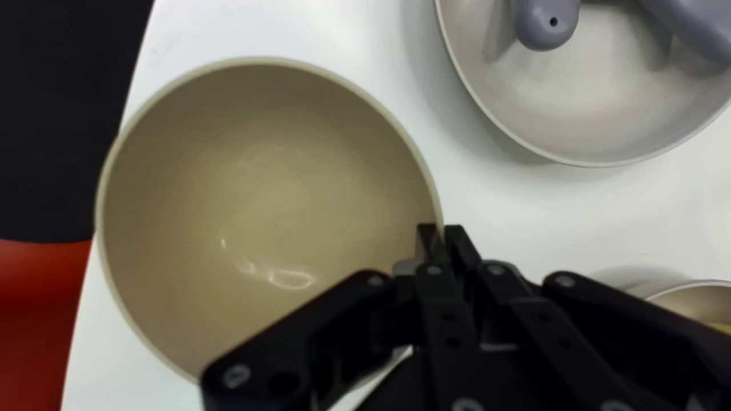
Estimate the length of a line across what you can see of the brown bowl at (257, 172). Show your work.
True span ~ 13.6 cm
Edges: (104, 277), (391, 114)
Span in pixels = sqrt((391 - 104)**2 + (277 - 114)**2) = 330 px
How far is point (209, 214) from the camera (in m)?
0.223
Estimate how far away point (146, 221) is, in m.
0.192
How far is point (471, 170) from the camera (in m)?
0.290
